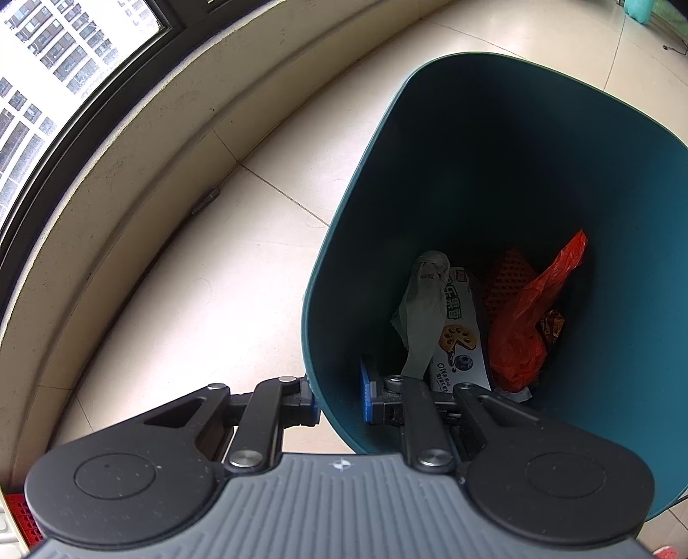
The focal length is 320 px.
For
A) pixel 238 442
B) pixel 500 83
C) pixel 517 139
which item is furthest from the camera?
pixel 517 139

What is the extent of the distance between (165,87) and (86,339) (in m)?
0.471

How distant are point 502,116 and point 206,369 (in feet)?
1.563

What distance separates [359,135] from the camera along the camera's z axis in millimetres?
499

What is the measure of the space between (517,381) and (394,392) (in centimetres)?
25.7

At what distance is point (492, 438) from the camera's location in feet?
0.226

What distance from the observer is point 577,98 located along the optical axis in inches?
4.91

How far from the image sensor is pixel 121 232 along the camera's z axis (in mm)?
437

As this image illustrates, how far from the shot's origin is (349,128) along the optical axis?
508 mm

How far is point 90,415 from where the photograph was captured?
465mm

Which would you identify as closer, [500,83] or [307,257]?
[500,83]

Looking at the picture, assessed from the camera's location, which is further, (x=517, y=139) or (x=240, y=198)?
(x=240, y=198)

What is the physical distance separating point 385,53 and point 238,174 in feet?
1.332

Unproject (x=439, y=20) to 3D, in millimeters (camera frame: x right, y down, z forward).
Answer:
(229, -664, 567)

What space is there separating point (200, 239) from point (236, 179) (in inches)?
4.87

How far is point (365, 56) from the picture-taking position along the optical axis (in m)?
0.559

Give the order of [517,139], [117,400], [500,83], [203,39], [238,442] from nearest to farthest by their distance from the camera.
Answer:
[238,442] < [500,83] < [517,139] < [203,39] < [117,400]

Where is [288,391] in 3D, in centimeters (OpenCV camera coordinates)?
(-1.9, 3.2, 9.8)

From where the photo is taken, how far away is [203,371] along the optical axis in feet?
1.448

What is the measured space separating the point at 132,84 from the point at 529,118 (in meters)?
0.528

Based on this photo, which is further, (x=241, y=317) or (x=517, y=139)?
(x=241, y=317)

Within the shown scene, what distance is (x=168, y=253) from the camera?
510 mm

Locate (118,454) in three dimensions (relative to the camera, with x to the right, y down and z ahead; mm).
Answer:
(-55, 40, 56)
